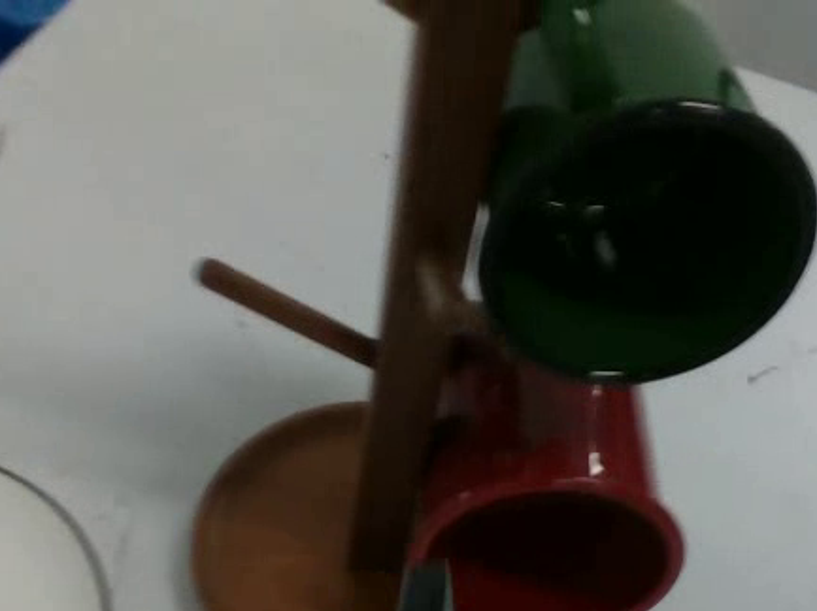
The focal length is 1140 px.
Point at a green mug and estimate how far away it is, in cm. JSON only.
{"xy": [650, 234], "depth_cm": 35.2}
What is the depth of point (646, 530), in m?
0.411
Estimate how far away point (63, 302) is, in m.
0.534
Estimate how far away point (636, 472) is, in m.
0.372
